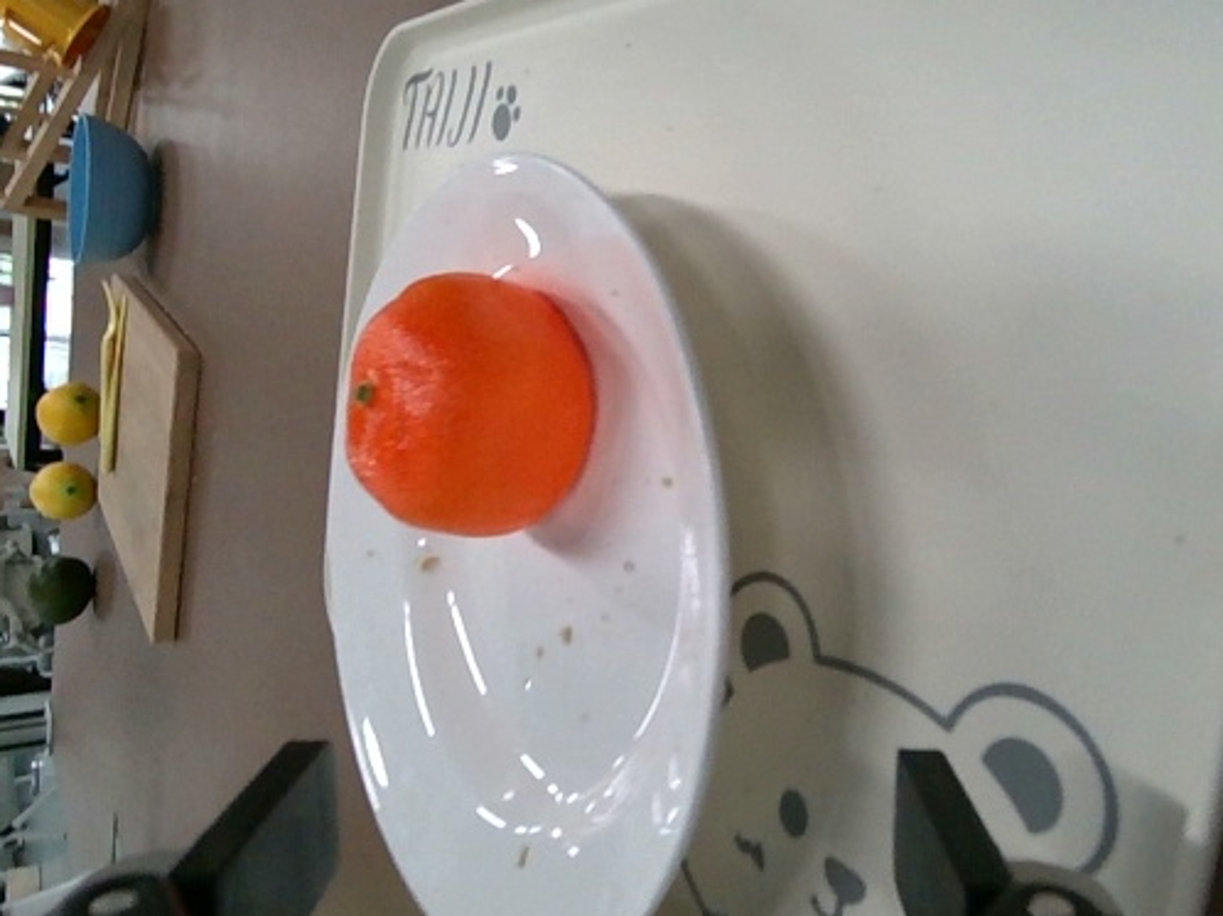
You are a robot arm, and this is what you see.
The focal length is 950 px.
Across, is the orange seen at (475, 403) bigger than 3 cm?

yep

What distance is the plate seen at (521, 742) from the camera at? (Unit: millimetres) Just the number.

305

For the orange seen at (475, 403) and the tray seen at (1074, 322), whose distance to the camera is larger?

orange

